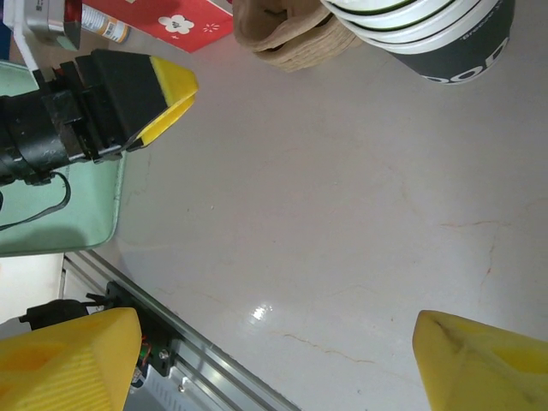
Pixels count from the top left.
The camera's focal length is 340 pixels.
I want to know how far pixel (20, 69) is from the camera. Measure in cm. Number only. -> 42.4
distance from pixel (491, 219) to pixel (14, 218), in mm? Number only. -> 553
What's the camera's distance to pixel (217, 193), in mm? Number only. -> 419
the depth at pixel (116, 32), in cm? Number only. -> 55.4
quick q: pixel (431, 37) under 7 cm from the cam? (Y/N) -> N
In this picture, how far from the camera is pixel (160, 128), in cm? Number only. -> 29.1
